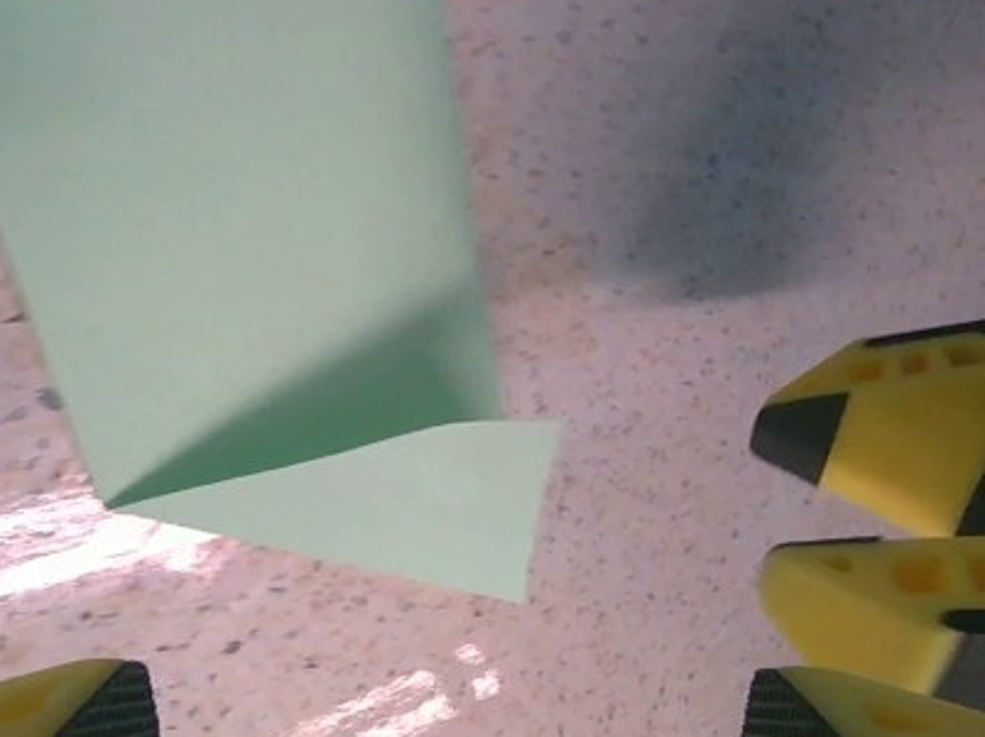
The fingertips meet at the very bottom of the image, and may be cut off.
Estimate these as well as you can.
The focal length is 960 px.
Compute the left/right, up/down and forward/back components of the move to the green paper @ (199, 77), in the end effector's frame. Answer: left by 0.045 metres; up by 0.041 metres; forward by 0.103 metres
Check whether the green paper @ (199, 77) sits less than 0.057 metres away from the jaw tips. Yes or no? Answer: no
